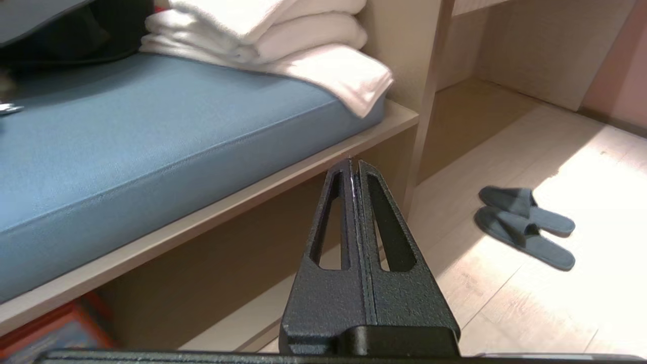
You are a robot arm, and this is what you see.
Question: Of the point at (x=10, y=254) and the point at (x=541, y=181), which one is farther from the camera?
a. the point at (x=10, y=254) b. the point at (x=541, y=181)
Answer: b

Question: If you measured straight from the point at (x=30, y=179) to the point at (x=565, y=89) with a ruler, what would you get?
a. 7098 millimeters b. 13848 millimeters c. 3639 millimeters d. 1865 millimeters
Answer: d

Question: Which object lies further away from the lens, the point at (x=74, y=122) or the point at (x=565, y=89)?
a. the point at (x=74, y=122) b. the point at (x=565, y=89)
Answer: b

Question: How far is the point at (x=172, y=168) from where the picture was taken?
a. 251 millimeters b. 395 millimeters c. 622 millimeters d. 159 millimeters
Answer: b

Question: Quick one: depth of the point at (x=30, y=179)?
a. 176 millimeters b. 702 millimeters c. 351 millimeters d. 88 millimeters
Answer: c

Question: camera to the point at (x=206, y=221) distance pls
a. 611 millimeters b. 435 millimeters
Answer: b

